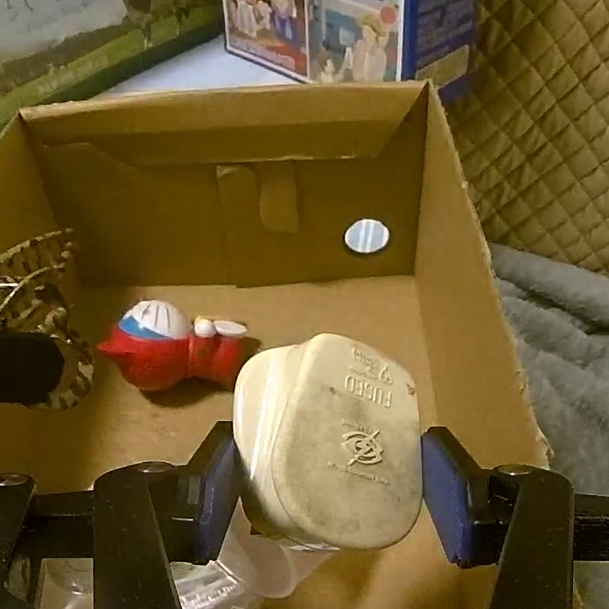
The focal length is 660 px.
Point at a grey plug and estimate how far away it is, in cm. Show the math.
Location: (334, 440)
Opposite edges: (327, 333), (327, 549)
Size in the image = 549 - 333 = 216 px
Physical size ~ 4.5 cm
Distance = focal length * physical size / size in the image = 660 * 4.5 / 216 = 13.8 cm
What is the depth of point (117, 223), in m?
0.353
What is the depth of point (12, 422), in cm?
28.3
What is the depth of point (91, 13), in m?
0.514
